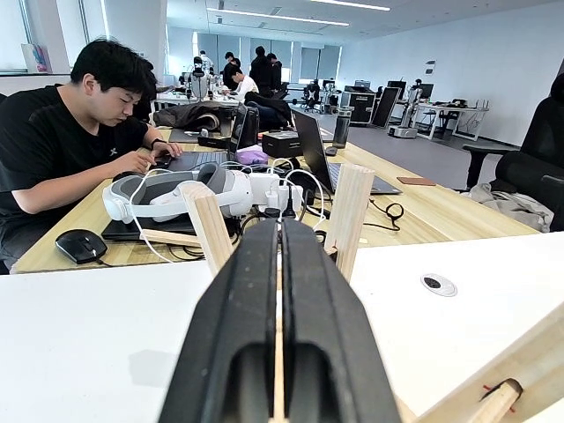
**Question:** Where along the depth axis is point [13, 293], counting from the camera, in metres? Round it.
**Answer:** 0.39 metres

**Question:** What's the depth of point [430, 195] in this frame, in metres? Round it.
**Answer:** 0.94 metres

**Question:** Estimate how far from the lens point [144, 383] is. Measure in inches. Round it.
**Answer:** 12 inches

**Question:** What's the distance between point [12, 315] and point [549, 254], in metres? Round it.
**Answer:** 1.00 metres

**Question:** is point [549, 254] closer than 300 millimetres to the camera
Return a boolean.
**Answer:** false

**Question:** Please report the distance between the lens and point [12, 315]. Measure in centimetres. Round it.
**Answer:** 36 centimetres

